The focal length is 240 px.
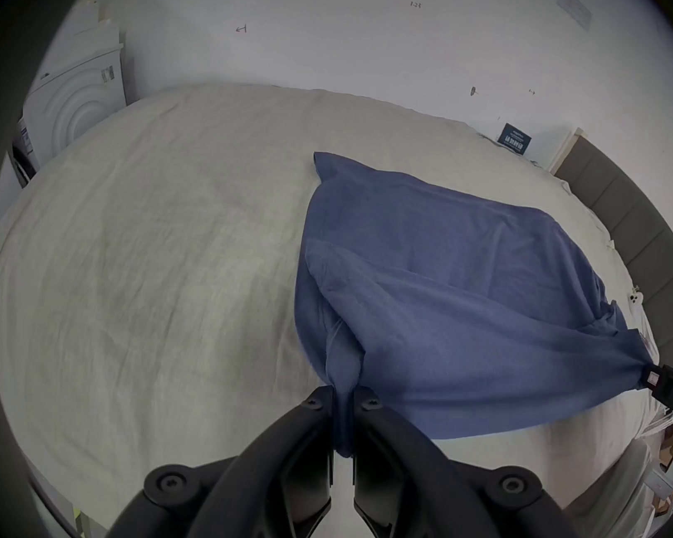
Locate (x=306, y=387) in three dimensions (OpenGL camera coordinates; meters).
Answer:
(-0.022, -0.082, -0.148)

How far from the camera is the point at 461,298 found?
0.19 m

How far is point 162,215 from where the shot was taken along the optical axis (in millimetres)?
218

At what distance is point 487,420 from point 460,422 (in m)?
0.03

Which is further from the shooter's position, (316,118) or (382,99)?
(382,99)

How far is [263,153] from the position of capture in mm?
315

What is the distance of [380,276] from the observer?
18.7 cm

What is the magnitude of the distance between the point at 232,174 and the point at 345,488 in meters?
0.34

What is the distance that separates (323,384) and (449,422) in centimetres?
10.0

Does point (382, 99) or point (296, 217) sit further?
point (382, 99)

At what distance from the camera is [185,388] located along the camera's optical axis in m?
0.13

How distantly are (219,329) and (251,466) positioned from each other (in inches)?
5.20

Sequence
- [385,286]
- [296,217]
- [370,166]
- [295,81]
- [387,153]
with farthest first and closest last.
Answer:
[295,81] → [387,153] → [370,166] → [296,217] → [385,286]

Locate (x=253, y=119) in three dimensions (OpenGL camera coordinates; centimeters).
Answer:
(-17.1, 30.8, -40.3)

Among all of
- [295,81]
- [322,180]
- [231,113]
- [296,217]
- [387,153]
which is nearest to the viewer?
[296,217]

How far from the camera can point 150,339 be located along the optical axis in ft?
0.47

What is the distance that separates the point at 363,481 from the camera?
2.63 inches

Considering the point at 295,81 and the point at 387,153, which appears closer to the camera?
the point at 387,153

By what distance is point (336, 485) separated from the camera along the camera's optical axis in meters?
0.11

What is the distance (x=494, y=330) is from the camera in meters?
0.18

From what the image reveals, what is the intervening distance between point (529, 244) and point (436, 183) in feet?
0.57

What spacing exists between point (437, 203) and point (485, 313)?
0.526ft

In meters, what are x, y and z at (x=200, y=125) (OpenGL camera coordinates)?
(-0.277, 0.297, -0.373)
